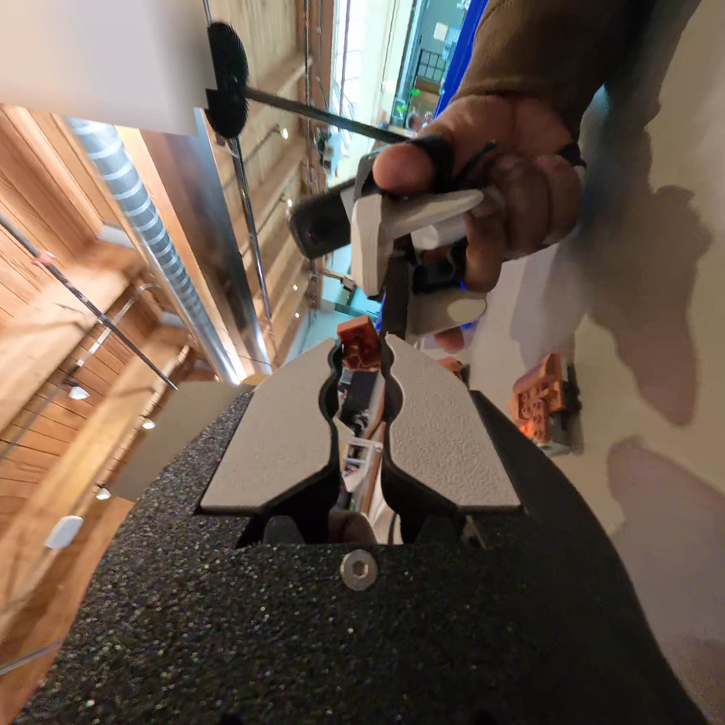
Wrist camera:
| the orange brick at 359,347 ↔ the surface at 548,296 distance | 0.157 meters. |
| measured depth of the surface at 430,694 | 0.038 meters. |
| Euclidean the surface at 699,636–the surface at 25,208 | 3.356 meters. |
